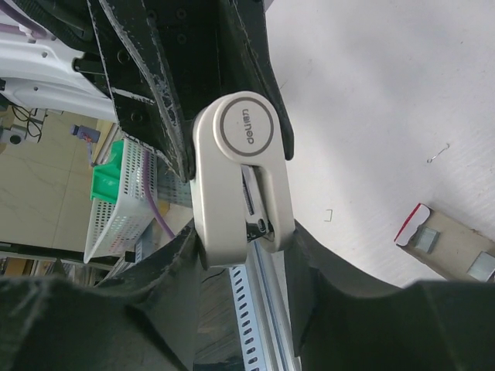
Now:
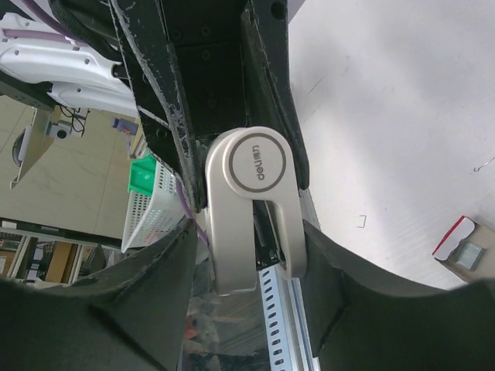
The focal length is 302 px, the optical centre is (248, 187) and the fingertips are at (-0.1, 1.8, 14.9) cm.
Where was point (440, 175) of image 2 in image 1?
[398, 168]
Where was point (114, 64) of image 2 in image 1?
[75, 58]
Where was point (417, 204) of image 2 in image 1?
[379, 195]
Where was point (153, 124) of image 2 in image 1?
[128, 107]
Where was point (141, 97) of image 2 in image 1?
[116, 78]
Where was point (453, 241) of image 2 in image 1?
[412, 227]
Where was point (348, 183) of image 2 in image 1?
[315, 179]
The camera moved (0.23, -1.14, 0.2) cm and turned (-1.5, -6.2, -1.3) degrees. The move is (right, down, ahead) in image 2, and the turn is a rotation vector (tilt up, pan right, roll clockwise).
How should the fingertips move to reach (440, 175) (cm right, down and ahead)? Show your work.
In image 1: (398, 168)
Lens distortion: small, but the shift is too small to rely on once the turn is undone
Depth ≈ 25.1 cm
Right of the camera = (x - centre x) * depth / focal length = (440 - 248) * 25.1 / 302 = 16.0 cm
Down from the camera = (y - centre y) * depth / focal length = (175 - 187) * 25.1 / 302 = -1.0 cm
From the fingertips = (right, down, depth) - fingertips = (16.0, -1.0, 25.1) - (-0.1, 1.8, 14.9) = (16.1, -2.8, 10.2) cm
Would the fingertips close on that exact spot? no
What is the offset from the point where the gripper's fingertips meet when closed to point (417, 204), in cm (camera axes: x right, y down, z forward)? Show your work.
In image 1: (379, 195)
Lens distortion: small
Without the rotation = (379, 195) rotated by (1.5, 6.2, 1.3) degrees = (420, 191)
Parallax in y = 191 - 204 = -13 px
Pixels from centre = 191 - 187 = 4 px
Depth = (focal length * move down - pixels from centre * move ahead) / parallax = (302 * (-1.14) - 4 * 0.2) / (-13) = (-344.28 - 0.8) / (-13) = -345.08 / (-13) = 26.5 cm
Right of the camera = (x - centre x) * depth / focal length = (417 - 248) * 26.5 / 302 = 14.8 cm
Down from the camera = (y - centre y) * depth / focal length = (204 - 187) * 26.5 / 302 = 1.5 cm
From the fingertips = (right, down, depth) - fingertips = (14.8, 1.5, 26.5) - (-0.1, 1.8, 14.9) = (14.9, -0.3, 11.6) cm
Would the fingertips close on that exact spot? no
